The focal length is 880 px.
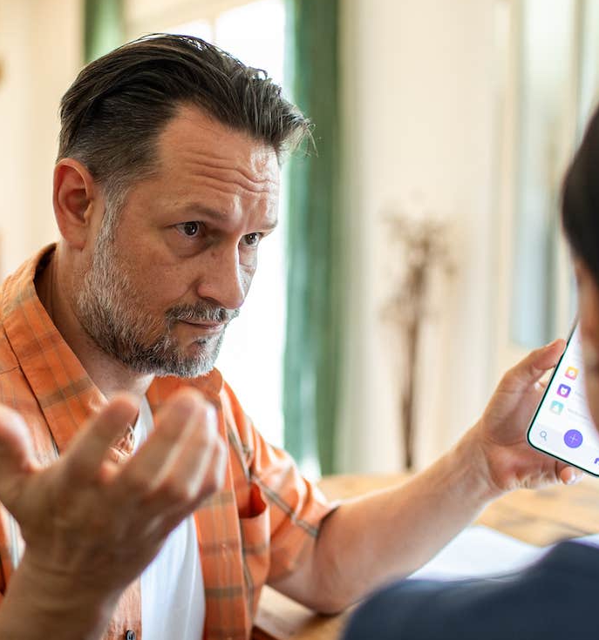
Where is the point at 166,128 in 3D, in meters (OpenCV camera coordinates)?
(-0.17, -0.25, 1.13)

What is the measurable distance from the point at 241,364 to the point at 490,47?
241 cm

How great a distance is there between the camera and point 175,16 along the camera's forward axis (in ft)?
16.9

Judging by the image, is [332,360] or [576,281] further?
[332,360]

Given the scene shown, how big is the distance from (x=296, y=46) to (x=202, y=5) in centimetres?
132

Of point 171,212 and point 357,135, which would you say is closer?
point 171,212

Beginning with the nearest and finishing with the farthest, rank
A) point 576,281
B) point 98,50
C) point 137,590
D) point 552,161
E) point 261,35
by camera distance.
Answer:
1. point 576,281
2. point 137,590
3. point 552,161
4. point 261,35
5. point 98,50

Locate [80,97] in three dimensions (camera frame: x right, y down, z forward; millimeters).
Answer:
(-290, -295, 1170)

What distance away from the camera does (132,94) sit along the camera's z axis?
3.76ft

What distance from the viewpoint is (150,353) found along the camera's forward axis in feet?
3.78

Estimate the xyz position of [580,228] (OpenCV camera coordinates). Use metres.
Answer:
(0.15, -0.05, 0.48)

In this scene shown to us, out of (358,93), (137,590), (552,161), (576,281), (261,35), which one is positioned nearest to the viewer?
(576,281)

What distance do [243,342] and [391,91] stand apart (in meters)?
1.83

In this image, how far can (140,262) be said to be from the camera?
3.78 feet

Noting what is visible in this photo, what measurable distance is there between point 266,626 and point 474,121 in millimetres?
2471

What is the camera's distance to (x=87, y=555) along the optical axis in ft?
2.19

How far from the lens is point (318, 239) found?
378 centimetres

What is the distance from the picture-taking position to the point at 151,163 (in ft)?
3.71

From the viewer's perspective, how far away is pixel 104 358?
1.18m

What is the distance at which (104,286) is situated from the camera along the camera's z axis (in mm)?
1139

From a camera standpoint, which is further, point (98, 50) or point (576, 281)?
point (98, 50)

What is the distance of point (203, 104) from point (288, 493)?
574mm

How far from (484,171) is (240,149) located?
223 cm
